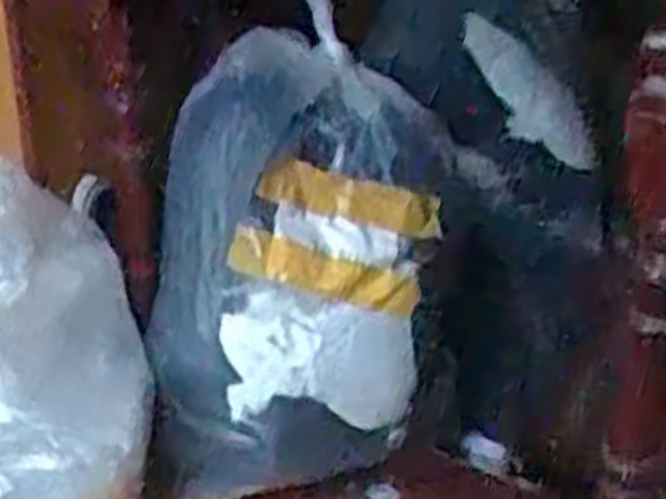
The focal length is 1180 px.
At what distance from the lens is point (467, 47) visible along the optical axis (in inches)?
79.91

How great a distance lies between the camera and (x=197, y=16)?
1.86 meters

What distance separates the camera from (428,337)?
70.64 inches

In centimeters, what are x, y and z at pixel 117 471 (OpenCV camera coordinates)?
(-30.1, 31.0, 163.8)

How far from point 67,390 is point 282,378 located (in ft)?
1.08

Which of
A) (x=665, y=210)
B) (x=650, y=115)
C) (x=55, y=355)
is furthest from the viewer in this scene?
(x=55, y=355)

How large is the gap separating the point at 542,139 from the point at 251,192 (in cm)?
61.3

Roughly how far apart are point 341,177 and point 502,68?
0.39 meters

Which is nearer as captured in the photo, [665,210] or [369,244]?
[665,210]

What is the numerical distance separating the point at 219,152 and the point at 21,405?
0.46 meters

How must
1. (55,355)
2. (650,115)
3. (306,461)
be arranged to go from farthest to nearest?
(306,461) > (55,355) > (650,115)

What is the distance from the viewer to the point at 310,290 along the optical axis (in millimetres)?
1711

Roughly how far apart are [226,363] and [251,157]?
307mm

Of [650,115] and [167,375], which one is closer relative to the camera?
[650,115]

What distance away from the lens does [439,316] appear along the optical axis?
5.842 ft

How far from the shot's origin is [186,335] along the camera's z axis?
174.9 centimetres

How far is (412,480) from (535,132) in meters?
0.64

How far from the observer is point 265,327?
1729 millimetres

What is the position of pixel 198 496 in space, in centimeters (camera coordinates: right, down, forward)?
(-21.1, 38.7, 184.3)

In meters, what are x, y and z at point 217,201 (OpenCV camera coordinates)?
(-0.167, -0.070, 1.708)

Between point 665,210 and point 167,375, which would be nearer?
point 665,210

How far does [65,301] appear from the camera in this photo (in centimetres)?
167.7

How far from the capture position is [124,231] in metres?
1.74
